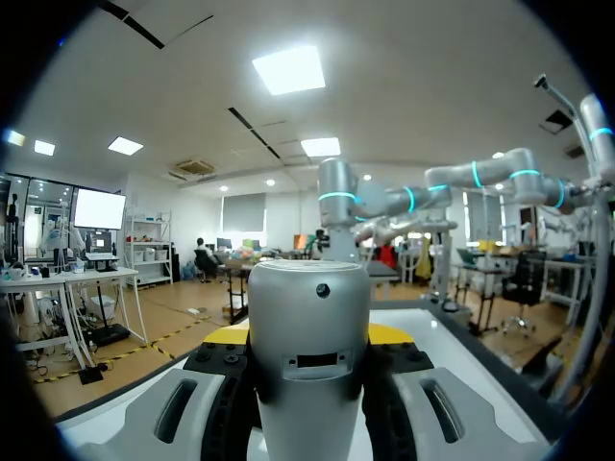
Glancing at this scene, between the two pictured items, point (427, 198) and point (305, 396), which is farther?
point (427, 198)

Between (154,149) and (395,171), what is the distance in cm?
475.6

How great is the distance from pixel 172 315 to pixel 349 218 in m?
2.809

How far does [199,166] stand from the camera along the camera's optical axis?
362.7 cm

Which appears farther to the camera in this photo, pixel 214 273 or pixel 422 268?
pixel 214 273

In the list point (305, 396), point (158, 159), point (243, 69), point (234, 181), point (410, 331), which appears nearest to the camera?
point (305, 396)

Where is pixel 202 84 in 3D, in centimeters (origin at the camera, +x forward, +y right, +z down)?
(145.2, -115.5, -160.4)

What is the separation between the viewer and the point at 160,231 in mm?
3992

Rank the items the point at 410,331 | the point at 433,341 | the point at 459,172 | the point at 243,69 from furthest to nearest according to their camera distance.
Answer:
1. the point at 243,69
2. the point at 459,172
3. the point at 410,331
4. the point at 433,341

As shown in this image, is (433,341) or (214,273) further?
(214,273)

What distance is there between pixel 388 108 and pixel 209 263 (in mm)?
4975

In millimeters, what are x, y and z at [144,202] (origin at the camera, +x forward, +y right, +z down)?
(3446, -3838, -807)

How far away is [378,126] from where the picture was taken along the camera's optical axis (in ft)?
8.228

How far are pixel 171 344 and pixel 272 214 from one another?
155.10 inches

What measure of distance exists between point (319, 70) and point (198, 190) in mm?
4664

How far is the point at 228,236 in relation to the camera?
5160 mm

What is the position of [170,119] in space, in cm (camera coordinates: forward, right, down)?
(187.8, -188.6, -157.1)

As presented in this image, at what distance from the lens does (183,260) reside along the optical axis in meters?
4.565

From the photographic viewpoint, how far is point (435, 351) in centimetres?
33.9

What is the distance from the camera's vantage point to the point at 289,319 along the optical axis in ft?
0.220

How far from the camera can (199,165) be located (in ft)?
11.793

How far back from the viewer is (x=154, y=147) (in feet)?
7.952

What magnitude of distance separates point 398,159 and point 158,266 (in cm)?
580.3
